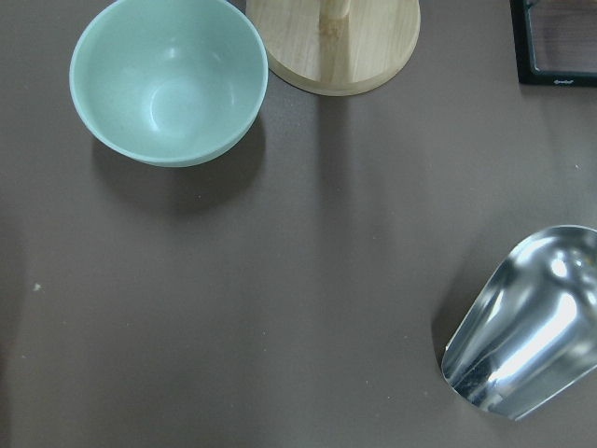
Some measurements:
How much more remote from the camera is the spot at x=517, y=74 than the spot at x=189, y=285? Tell me briefly. That's about 5.1 cm.
what is distance of the spot at x=514, y=432 to the camera
Tell me briefly. Close to 31.5 cm.
Give me the depth of the spot at x=177, y=309. Tell me briefly. Approximately 32.1 cm.
